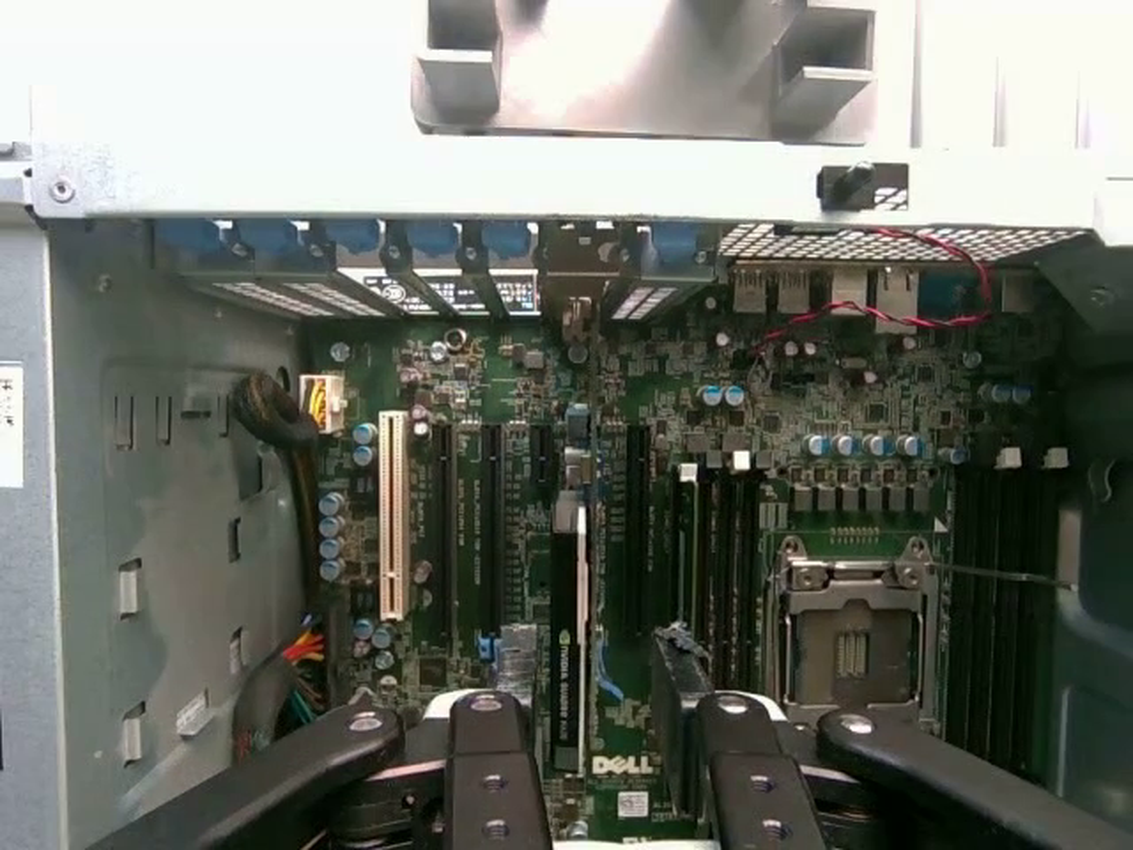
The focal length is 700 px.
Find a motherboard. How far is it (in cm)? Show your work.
Pixel: (701, 441)
Edge pixels: (323, 584), (954, 530)
Apparent size = sqrt((954 - 323)**2 + (584 - 530)**2) = 633 px
True size ~ 27.4 cm
Depth = focal length * true size / apparent size = 700 * 27.4 / 633 = 30.3 cm
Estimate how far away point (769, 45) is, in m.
0.307
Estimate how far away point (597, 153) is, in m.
0.143
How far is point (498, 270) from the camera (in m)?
0.187
